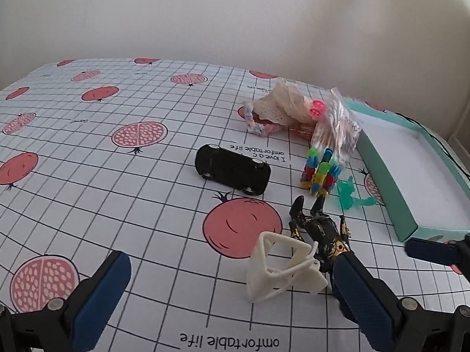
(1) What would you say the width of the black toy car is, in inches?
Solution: 1.3 inches
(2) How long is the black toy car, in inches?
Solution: 2.9 inches
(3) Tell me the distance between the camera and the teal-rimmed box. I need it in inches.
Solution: 8.2 inches
